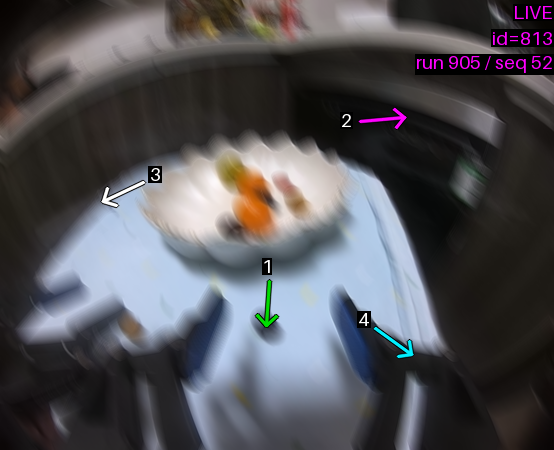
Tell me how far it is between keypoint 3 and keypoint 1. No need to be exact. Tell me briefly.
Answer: Close to 452 mm.
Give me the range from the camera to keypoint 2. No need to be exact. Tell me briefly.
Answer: It's about 320 mm away.
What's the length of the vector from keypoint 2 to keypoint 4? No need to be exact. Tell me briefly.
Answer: roughly 434 mm
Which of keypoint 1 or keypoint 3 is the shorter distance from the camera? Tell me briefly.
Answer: That's keypoint 1.
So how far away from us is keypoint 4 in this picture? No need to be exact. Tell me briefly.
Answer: Looks like 57 mm.
